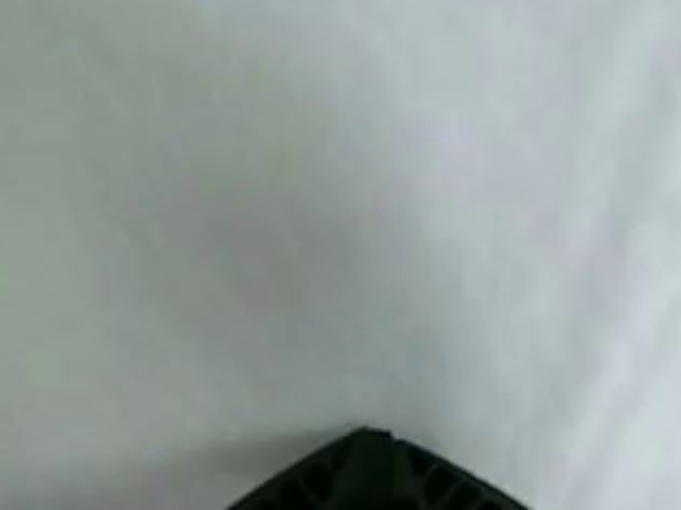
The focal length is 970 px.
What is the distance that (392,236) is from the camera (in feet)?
0.38

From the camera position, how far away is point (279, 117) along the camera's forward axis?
0.12 metres

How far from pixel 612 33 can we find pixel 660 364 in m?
0.04

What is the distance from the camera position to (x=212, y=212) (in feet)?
0.39

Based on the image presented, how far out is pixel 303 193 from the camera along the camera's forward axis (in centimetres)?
11.7

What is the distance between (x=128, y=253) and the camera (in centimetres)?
12.3

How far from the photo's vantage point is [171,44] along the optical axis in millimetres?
116

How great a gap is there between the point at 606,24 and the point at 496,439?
51 mm

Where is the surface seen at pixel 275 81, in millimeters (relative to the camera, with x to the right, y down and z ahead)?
(-7, -20, 115)

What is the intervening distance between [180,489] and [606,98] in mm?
73

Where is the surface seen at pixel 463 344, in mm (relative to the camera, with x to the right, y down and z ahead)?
(15, 11, 118)

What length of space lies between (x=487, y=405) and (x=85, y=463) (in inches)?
2.10

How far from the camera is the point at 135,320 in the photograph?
0.410ft

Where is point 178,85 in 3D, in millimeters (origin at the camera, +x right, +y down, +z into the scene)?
(-18, -19, 117)

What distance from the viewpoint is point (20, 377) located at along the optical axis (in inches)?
5.09

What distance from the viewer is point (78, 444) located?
13.0cm

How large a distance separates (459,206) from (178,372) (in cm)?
4.2
